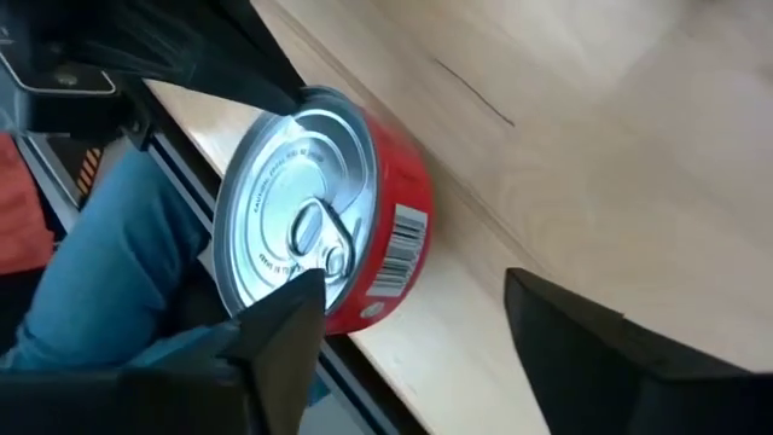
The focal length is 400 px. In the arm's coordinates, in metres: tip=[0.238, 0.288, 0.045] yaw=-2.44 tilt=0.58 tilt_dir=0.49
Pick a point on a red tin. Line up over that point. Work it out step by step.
Red tin: pixel (327, 236)
Spot straight below the gripper: (489, 239)
Error right in the image ≈ -0.036 m
Error up in the image ≈ 0.008 m
Image right, in the arm's axes = (cos(yaw), sin(yaw)) = (cos(-2.44), sin(-2.44)) = (-0.764, -0.645)
Image up, in the arm's axes = (-sin(yaw), cos(yaw)) = (0.645, -0.764)
Move = error right × image right + error up × image up = -0.036 × (-0.764, -0.645) + 0.008 × (0.645, -0.764) = (0.033, 0.017) m
Goal = tip + move = (0.238, 0.288) + (0.033, 0.017) = (0.271, 0.305) m
Distance to move = √(0.033² + 0.017²) = 0.037 m
Already lined up (within 0.02 m)? 0.037 ≥ 0.02, so no
